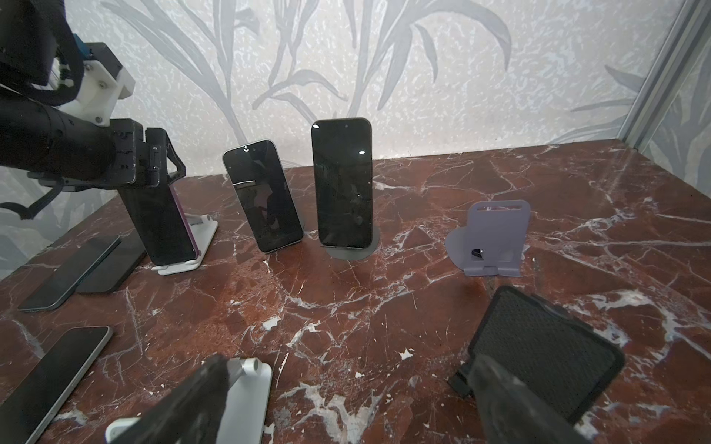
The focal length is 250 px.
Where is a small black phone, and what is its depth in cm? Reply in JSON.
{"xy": [255, 171], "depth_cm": 34.4}
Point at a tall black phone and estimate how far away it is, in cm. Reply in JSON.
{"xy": [341, 137], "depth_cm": 28.6}
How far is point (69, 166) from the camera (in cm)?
22.9
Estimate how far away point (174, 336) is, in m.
0.307
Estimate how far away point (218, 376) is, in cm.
8.8
